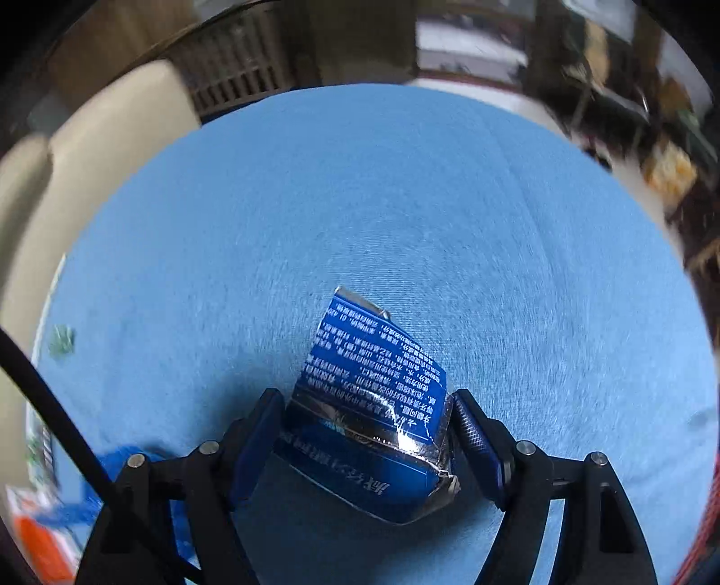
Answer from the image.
Does the point at <171, 284> appear deeper in the image than the point at <265, 402>? Answer: yes
Find the distance between the point at <327, 401> and the camera. In centimeters, please. Roughly is fine. Answer: 10 centimetres
Is the point at <338, 479> farther from the camera than the point at <345, 267>, or is it the other way around? Answer: the point at <345, 267>
what depth is the point at <371, 539> at
In centimeters, please. Roughly is fine. Answer: 10 centimetres
Is the point at <437, 455> in excess of 20 centimetres from the lens? Answer: no
The point at <171, 284> to the point at <338, 479>, how far? In centimeters, please. Roughly is fine. Answer: 17 centimetres
